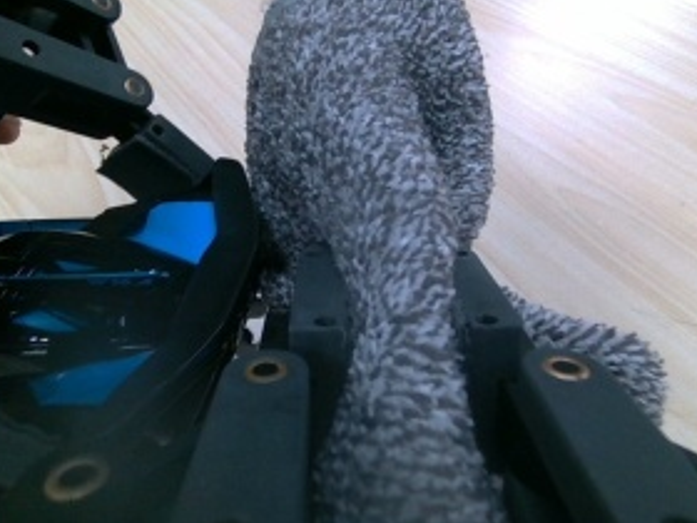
Question: Which one is closer up, pixel (663, 262) or the soft grey cloth seen at (374, 178)?
Answer: Closer: the soft grey cloth seen at (374, 178)

Question: Work out whether pixel (138, 464) or pixel (581, 65) is the more distant one.
Answer: Pixel (581, 65) is the more distant one.

Question: Looking at this photo, what's the depth of pixel (389, 257)?
Answer: Its depth is about 8.2 centimetres.

Question: Which one is closer to the lens, pixel (616, 225) or pixel (168, 262), in this image?
Answer: Pixel (168, 262) is closest.

Question: What's the depth to pixel (56, 397)?
Answer: The camera is 10.5 centimetres from pixel (56, 397).

Question: What is the Euclidean distance between the soft grey cloth seen at (374, 178) and pixel (581, 65)?
Answer: Around 24.7 centimetres, point to point.

Question: How far is pixel (616, 225) to pixel (389, 257)?
Answer: I get 18.2 centimetres.

